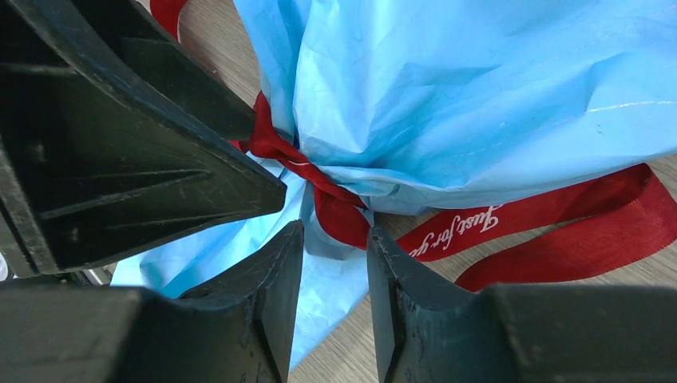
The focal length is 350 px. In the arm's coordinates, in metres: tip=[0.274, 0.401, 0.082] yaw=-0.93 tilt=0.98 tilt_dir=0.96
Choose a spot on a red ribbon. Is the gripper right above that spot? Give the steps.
Red ribbon: at (619, 207)
Where the gripper would land: (342, 229)
Error right in the picture ≈ 0.114 m
Error up in the picture ≈ 0.010 m
Picture right, in the arm's axes = (cos(yaw), sin(yaw)) = (cos(-0.93), sin(-0.93)) = (0.598, -0.802)
Picture up, in the arm's axes = (-sin(yaw), cos(yaw)) = (0.802, 0.598)
Move = error right * picture right + error up * picture up = 0.114 * (0.598, -0.802) + 0.010 * (0.802, 0.598) = (0.076, -0.085) m
Goal = tip + move = (0.274, 0.401) + (0.076, -0.085) = (0.350, 0.316) m
Distance to move = sqrt(0.076^2 + (-0.085)^2) = 0.114 m
Lined up (within 0.02 m)? 0.114 >= 0.02, so no
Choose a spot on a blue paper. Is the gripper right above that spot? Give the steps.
Blue paper: at (457, 103)
Where the gripper would land: (342, 229)
Error right in the picture ≈ 0.052 m
Error up in the picture ≈ 0.048 m
Picture right, in the arm's axes = (cos(yaw), sin(yaw)) = (cos(-0.93), sin(-0.93)) = (0.598, -0.802)
Picture up, in the arm's axes = (-sin(yaw), cos(yaw)) = (0.802, 0.598)
Move = error right * picture right + error up * picture up = 0.052 * (0.598, -0.802) + 0.048 * (0.802, 0.598) = (0.070, -0.013) m
Goal = tip + move = (0.274, 0.401) + (0.070, -0.013) = (0.344, 0.388) m
Distance to move = sqrt(0.070^2 + (-0.013)^2) = 0.071 m
Lined up (within 0.02 m)? 0.071 >= 0.02, so no
